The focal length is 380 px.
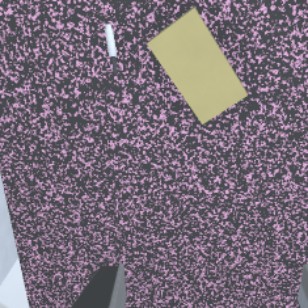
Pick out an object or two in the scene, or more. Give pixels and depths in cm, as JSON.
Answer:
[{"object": "block", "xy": [197, 66], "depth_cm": 37.0}, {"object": "plug", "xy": [111, 46], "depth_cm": 39.5}]

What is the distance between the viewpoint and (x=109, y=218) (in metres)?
0.485

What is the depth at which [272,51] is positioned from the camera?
388mm

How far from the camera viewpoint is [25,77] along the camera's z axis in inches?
16.70

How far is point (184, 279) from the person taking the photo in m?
0.513

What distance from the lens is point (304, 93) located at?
0.400 metres

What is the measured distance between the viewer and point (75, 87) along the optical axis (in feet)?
1.387
